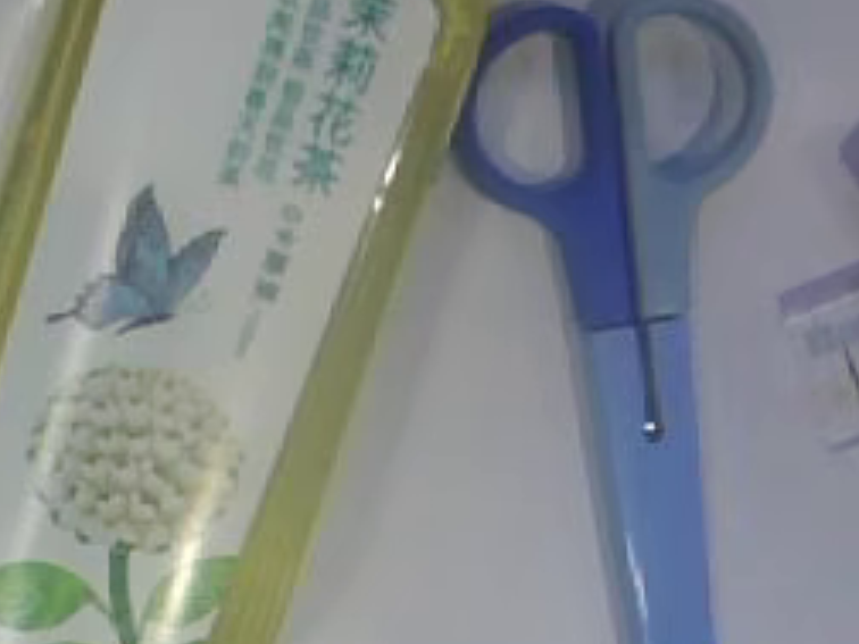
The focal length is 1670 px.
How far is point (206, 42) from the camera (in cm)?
21.9
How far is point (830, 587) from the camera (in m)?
0.298
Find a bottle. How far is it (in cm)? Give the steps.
Pixel: (185, 311)
Edge pixels: (0, 133), (400, 270)
Size in the image = √((400 − 0)² + (270 − 133)²) = 423 px
Actual size ≈ 5.8 cm
Depth = focal length × actual size / size in the image = 1670 × 5.8 / 423 = 22.9 cm
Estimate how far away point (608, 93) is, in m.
0.281
